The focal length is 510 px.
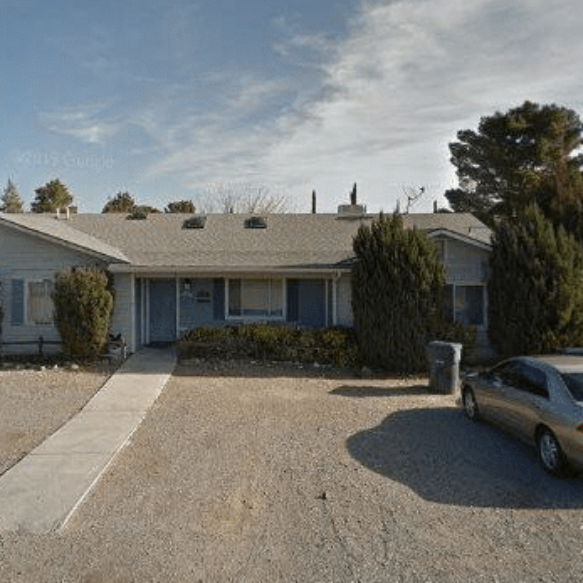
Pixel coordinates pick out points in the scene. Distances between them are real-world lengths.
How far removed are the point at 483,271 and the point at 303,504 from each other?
41.7 ft

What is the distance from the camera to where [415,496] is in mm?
7544

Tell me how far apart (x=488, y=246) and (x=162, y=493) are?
13.1 meters

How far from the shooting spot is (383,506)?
23.5 ft

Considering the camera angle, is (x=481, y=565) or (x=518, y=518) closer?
(x=481, y=565)

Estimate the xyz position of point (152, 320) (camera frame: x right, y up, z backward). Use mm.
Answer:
(-5073, -994, -18049)

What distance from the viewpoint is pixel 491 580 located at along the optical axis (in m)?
5.72

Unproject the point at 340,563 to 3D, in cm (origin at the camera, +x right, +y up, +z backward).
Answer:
(44, -279, -581)

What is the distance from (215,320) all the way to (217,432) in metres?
8.57

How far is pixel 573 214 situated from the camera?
1901cm

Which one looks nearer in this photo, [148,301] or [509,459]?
[509,459]

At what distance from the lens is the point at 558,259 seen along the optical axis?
14.6m

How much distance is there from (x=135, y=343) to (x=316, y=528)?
11.6 metres

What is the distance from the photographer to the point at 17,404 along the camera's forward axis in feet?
36.3

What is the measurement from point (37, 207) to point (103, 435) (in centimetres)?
4324

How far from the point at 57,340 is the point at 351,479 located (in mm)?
11248

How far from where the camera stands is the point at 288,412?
441 inches

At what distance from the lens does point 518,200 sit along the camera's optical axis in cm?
2751

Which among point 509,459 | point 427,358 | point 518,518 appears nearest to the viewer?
point 518,518

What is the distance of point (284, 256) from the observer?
18.1 m

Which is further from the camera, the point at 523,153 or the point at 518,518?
the point at 523,153

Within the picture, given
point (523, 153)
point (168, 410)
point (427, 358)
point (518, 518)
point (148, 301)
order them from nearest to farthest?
point (518, 518), point (168, 410), point (427, 358), point (148, 301), point (523, 153)

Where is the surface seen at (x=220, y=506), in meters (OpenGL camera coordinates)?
(-0.97, -2.75, -6.92)
